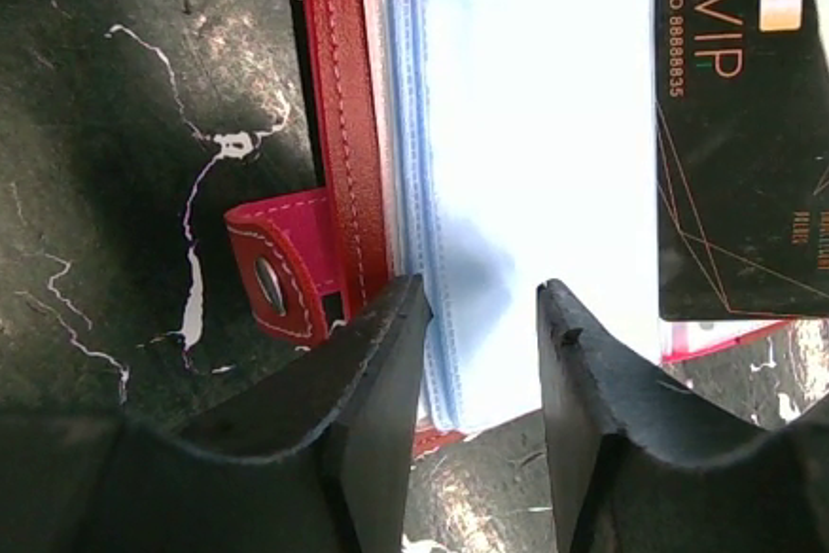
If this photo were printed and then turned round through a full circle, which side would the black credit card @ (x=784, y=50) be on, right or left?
Right.
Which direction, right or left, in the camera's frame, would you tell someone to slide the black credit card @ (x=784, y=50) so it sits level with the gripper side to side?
Left.
